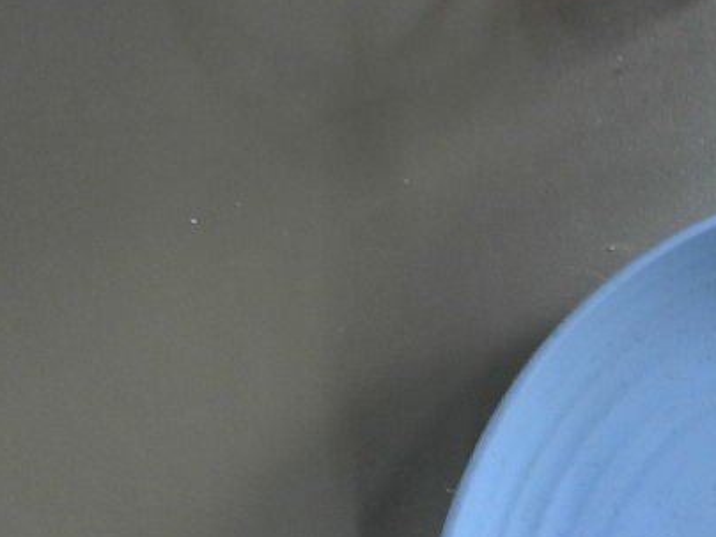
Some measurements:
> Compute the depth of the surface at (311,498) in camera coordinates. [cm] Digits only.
19.0
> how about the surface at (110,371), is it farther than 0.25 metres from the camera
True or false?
False
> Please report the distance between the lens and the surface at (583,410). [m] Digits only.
0.191
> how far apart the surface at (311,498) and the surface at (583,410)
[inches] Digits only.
2.6
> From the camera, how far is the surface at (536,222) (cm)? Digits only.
20.7
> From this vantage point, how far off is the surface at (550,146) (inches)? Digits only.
8.2
